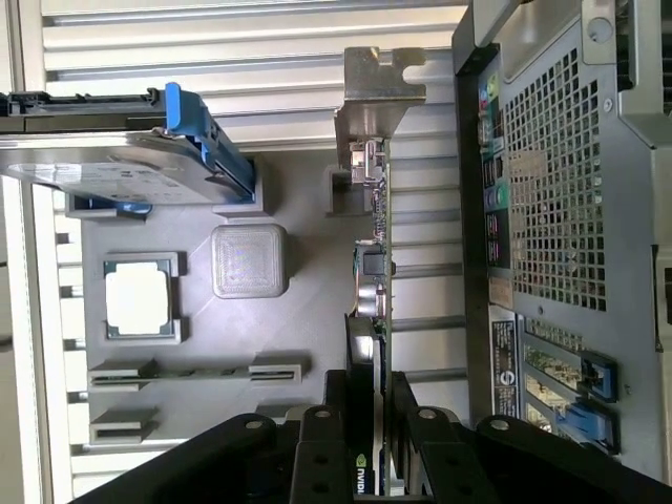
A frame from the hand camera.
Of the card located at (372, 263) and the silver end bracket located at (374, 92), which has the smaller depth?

the silver end bracket

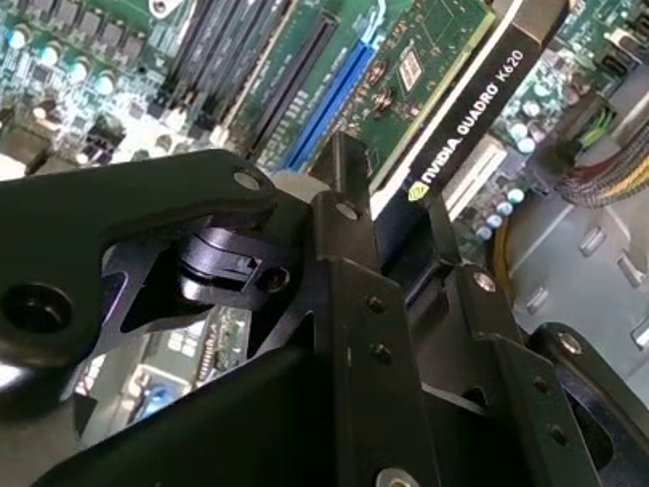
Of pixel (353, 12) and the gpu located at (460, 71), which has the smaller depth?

the gpu located at (460, 71)

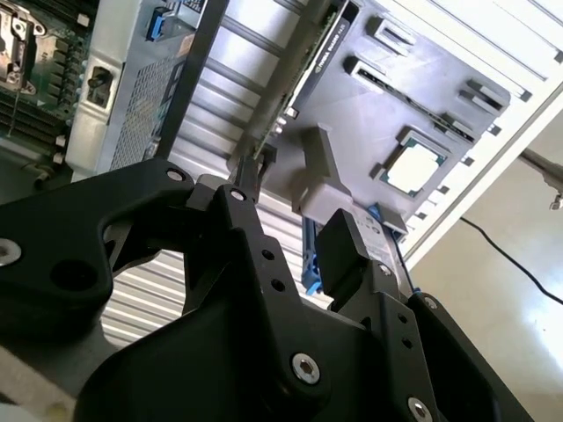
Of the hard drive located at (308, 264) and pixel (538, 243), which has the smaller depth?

the hard drive located at (308, 264)

